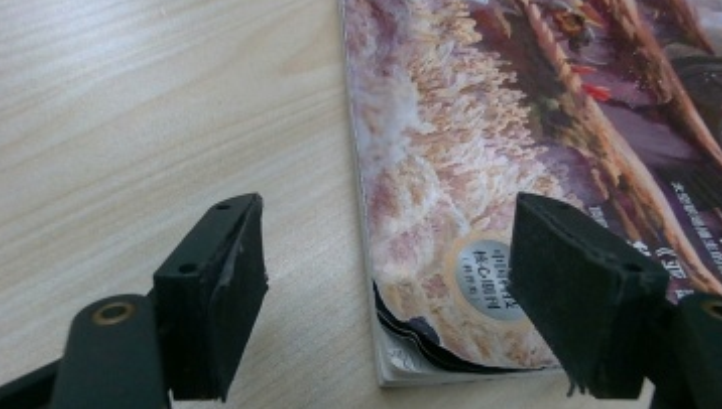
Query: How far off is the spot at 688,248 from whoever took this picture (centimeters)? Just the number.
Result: 13.7
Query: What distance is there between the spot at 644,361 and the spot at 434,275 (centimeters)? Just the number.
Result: 6.0
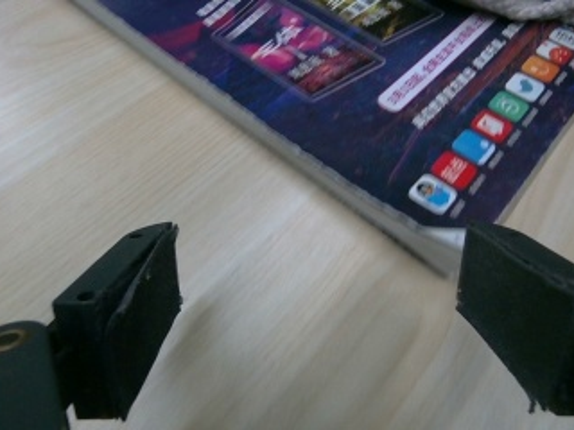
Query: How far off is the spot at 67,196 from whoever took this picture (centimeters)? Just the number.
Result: 13.4
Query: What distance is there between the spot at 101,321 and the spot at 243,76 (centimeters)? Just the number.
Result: 11.7
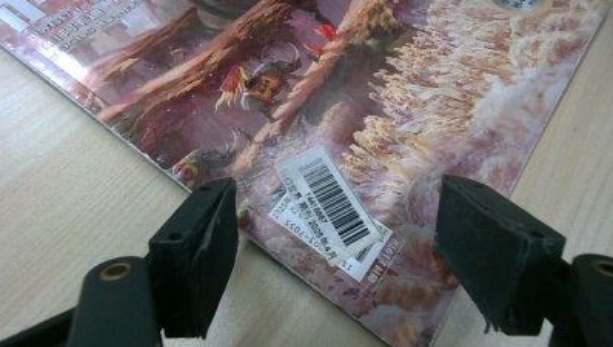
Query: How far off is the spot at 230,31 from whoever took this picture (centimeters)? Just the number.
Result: 15.0
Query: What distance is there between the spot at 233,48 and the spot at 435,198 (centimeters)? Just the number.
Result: 10.3
